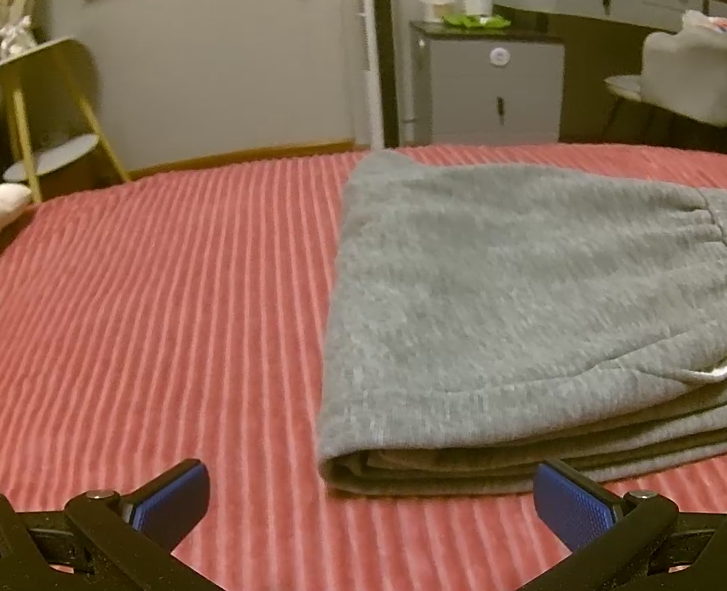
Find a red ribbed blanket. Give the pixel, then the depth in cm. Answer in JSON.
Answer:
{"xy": [147, 324], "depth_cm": 35.9}

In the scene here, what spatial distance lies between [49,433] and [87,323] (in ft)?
0.37

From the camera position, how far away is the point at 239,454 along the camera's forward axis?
0.26 m

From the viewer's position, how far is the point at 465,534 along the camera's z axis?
8.38 inches

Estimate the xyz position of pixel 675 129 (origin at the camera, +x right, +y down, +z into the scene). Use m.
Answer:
(1.050, -0.590, 1.434)

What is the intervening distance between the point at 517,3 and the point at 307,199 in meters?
1.25

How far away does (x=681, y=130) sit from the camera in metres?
1.42

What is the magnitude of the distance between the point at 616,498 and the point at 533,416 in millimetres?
116

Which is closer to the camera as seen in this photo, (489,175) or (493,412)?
(493,412)

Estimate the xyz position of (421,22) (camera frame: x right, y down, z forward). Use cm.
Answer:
(18.2, -88.6, 147.0)

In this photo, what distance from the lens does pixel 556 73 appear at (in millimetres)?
1310

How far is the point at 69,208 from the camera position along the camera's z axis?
0.54 meters

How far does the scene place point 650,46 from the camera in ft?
3.67

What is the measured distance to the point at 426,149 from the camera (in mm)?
578

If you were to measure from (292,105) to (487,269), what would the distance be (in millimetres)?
1663

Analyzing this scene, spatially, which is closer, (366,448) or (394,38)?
(366,448)

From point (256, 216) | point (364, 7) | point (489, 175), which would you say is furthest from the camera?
point (364, 7)

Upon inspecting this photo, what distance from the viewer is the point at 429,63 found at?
129.8cm
